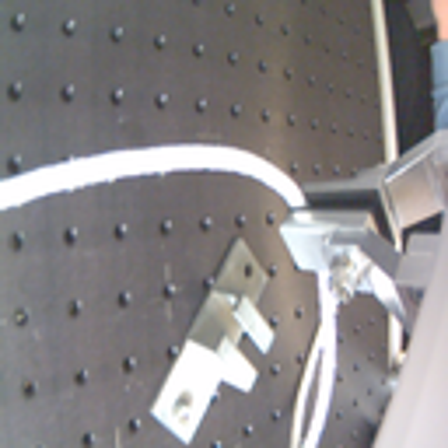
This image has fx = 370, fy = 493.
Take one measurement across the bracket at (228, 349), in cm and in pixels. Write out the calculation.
Actual size ≈ 3.8 cm
Opposite edges: (189, 330), (251, 361)
Size in pixels = √((251 − 189)² + (361 − 330)²) = 69 px
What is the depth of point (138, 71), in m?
0.187
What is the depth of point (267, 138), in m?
0.244
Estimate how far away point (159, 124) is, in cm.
19.5
